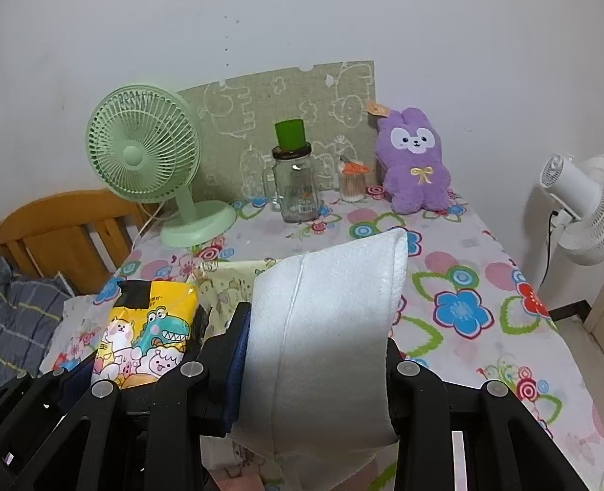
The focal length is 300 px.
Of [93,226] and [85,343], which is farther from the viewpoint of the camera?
[93,226]

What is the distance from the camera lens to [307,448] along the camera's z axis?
7.9 cm

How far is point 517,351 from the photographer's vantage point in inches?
10.27

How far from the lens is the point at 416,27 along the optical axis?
46.6 centimetres

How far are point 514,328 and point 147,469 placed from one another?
38.0 centimetres

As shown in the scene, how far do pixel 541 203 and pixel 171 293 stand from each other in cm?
93.7

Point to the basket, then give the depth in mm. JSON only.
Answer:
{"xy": [228, 286], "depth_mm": 330}

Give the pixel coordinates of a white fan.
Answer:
(590, 208)

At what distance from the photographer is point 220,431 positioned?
6.7 cm

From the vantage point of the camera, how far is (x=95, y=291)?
86.5cm

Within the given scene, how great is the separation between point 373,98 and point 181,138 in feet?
1.295

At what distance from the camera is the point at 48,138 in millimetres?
592

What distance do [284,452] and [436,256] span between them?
40.6 centimetres

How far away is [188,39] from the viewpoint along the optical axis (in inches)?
19.43

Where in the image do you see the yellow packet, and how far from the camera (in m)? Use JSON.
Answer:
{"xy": [150, 326], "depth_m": 0.121}

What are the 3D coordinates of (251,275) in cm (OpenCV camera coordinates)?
(-5.4, 3.3, 31.8)

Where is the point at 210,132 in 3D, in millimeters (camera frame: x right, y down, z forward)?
(-204, -250, 615)

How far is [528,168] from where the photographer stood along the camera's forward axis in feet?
2.020

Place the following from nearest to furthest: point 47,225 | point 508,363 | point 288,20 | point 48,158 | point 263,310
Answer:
point 263,310
point 508,363
point 288,20
point 48,158
point 47,225

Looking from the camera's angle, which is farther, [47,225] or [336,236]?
[47,225]

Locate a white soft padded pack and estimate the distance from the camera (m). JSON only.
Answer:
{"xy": [331, 291], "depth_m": 0.084}
